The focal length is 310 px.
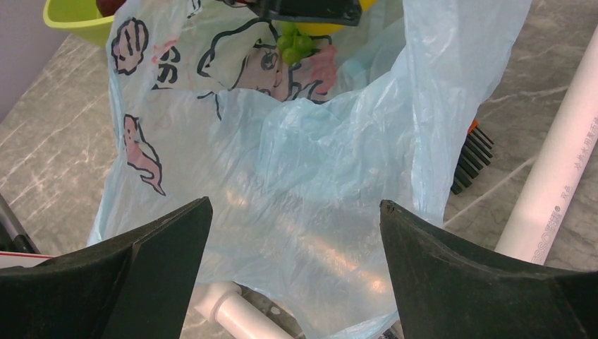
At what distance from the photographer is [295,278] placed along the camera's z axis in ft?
0.725

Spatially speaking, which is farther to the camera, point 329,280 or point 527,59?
point 527,59

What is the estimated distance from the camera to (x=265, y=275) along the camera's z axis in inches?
9.00

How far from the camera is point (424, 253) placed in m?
0.093

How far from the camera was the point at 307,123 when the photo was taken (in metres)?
0.204

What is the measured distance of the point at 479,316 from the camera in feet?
0.213

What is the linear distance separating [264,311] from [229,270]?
0.153 ft

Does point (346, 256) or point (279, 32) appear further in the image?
point (279, 32)

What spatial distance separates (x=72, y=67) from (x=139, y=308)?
22.08 inches

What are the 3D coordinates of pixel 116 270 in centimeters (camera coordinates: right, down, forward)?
(-4.8, 2.6, 7.7)

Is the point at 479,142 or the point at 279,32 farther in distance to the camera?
the point at 279,32

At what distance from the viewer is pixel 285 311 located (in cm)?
23.9

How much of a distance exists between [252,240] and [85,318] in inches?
6.67

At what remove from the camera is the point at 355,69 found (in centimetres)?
27.2

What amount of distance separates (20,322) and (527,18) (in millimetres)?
348

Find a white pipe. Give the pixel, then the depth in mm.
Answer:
(557,183), 185 mm

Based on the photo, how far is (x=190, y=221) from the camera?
0.126 metres

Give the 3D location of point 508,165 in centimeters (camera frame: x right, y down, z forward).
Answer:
(14.9, -0.2, 22.2)
